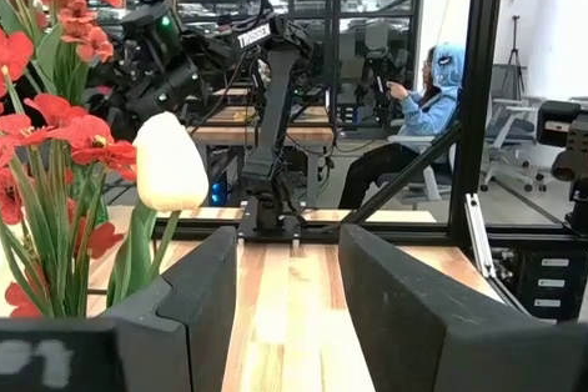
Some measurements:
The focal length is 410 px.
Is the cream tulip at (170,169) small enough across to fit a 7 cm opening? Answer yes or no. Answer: Yes
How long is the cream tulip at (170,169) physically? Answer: 5.1 cm
